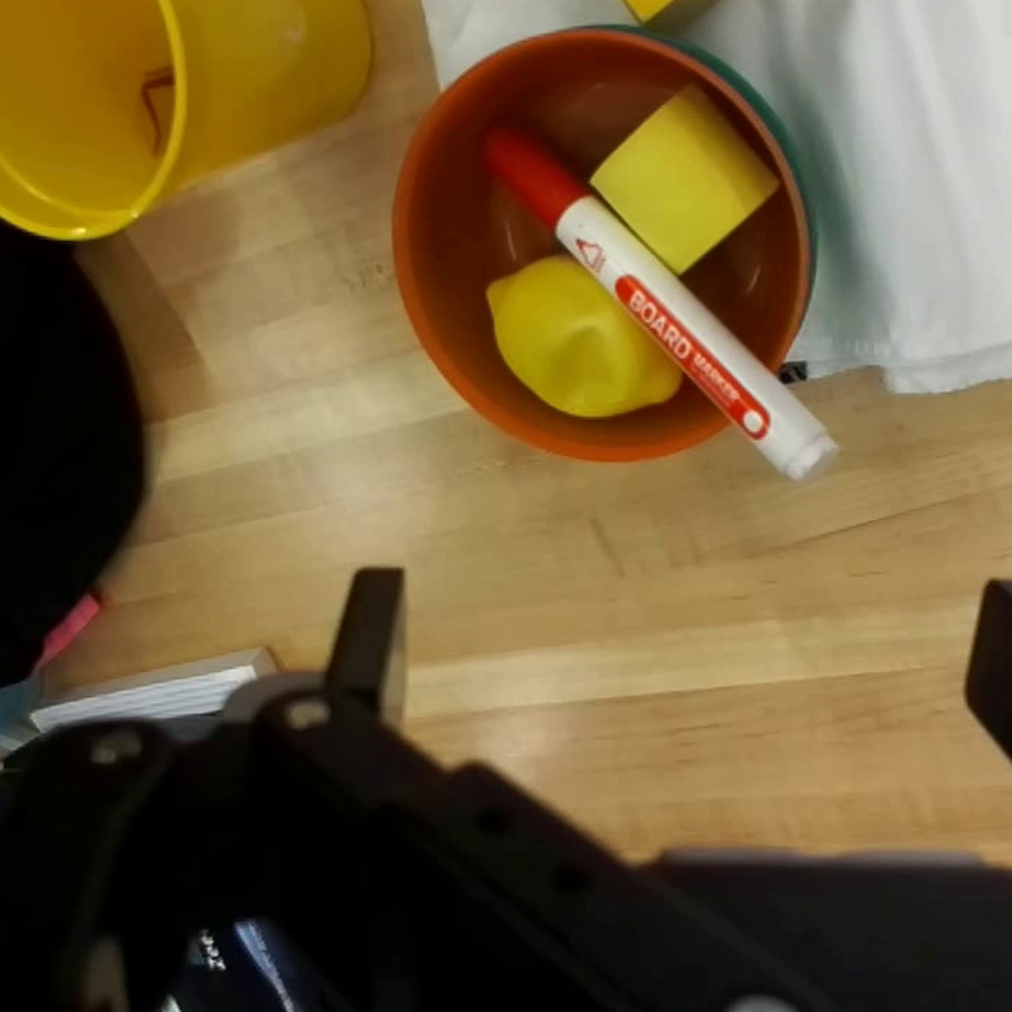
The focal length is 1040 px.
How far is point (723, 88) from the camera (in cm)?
24.9
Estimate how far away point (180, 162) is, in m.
0.254
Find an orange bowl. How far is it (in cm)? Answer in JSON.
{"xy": [445, 261], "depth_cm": 31.9}
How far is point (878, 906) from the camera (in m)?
0.089
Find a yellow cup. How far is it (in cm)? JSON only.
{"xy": [264, 77], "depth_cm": 28.0}
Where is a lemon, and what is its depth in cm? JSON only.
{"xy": [577, 340], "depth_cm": 29.8}
